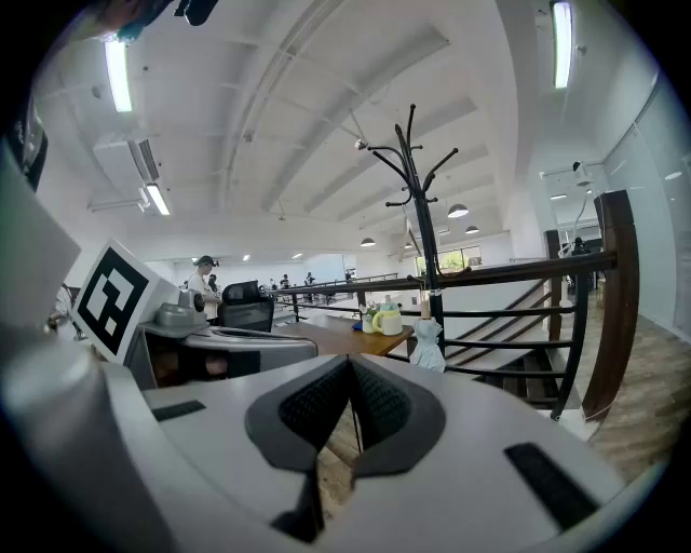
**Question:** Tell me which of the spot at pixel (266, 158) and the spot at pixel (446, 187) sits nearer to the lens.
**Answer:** The spot at pixel (266, 158) is nearer.

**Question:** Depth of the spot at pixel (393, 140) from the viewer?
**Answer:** The camera is 9.0 ft from the spot at pixel (393, 140).

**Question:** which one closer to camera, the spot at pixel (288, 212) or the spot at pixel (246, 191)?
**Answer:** The spot at pixel (246, 191) is nearer.

